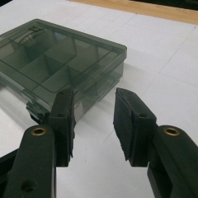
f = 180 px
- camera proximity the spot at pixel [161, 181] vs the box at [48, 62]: The spot at pixel [161, 181]
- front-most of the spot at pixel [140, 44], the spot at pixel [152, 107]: The spot at pixel [152, 107]
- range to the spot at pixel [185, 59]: 11.1 in
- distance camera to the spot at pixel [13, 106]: 9.7 in
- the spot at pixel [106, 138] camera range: 8.1 in
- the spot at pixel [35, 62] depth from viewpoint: 9.5 in
